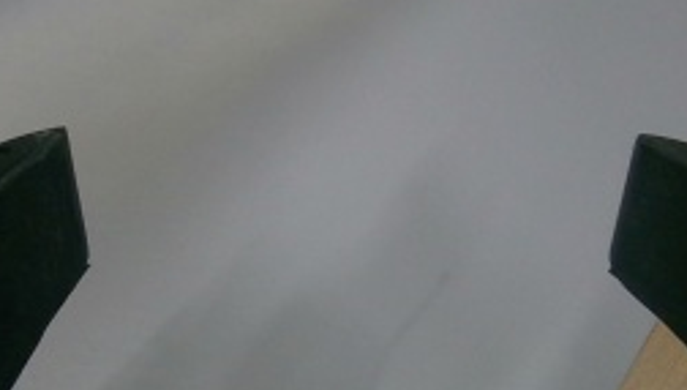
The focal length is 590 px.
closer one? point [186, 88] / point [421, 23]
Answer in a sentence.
I'd say point [186, 88].
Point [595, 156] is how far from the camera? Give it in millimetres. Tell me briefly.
Around 174 millimeters.
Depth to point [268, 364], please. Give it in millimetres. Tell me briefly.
Maybe 130 millimeters.
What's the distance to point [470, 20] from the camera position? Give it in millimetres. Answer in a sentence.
The camera is 196 millimeters from point [470, 20].
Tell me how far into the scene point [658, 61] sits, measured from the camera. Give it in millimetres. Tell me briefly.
Maybe 198 millimeters.
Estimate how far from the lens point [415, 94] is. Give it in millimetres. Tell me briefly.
About 176 millimeters.
